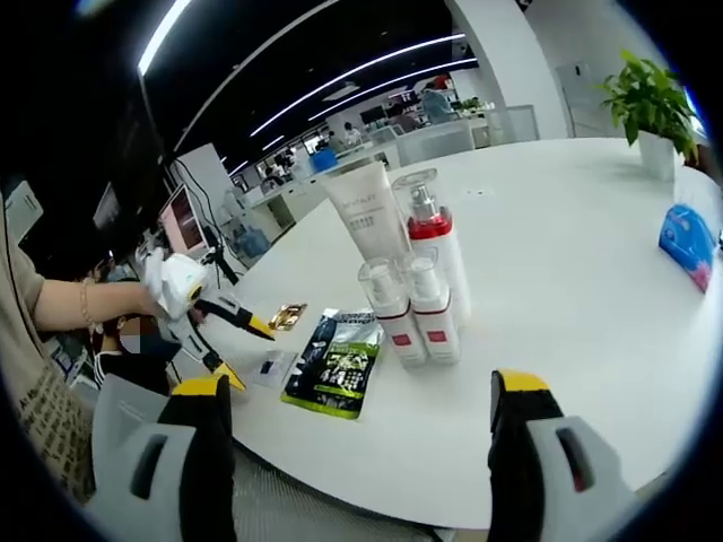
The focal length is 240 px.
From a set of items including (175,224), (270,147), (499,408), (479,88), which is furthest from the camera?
(270,147)

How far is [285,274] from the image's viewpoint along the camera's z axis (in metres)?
0.570

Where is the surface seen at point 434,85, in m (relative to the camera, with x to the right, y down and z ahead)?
(1.647, -4.075, 3.858)

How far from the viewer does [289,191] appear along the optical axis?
295.5 centimetres

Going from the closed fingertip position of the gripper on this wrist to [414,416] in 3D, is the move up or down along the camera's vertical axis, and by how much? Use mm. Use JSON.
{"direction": "down", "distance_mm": 76}

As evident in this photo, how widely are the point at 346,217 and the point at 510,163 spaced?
27.22 inches

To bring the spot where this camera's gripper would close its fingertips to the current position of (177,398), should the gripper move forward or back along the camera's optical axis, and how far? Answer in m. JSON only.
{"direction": "back", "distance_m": 0.063}

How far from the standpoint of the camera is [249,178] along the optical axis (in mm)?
4967

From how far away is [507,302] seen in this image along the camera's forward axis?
0.234 m

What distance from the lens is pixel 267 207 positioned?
354.2 centimetres

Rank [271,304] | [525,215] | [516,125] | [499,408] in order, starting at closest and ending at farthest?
[499,408], [525,215], [271,304], [516,125]

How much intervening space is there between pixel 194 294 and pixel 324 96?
5823 millimetres

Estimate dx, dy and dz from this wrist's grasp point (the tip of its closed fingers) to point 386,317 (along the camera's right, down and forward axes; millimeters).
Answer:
(11, -17, 59)

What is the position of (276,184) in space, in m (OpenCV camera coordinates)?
(-1.384, -1.427, 3.607)

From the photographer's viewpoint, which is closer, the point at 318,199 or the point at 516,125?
the point at 516,125

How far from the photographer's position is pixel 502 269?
0.279 metres

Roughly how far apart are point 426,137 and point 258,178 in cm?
501.8

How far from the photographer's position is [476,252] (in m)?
0.331

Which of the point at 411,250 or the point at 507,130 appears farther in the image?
the point at 507,130

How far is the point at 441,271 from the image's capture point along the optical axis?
16.7cm

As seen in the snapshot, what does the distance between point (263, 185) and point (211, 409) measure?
13.276 ft

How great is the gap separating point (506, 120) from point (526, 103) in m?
0.859

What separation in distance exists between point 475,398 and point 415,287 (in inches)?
4.60

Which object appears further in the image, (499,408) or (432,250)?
(432,250)

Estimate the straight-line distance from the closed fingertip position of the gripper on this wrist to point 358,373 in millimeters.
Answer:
133

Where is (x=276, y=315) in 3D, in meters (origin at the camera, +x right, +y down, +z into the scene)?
(-0.158, 0.086, 0.427)

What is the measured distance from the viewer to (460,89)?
3616mm
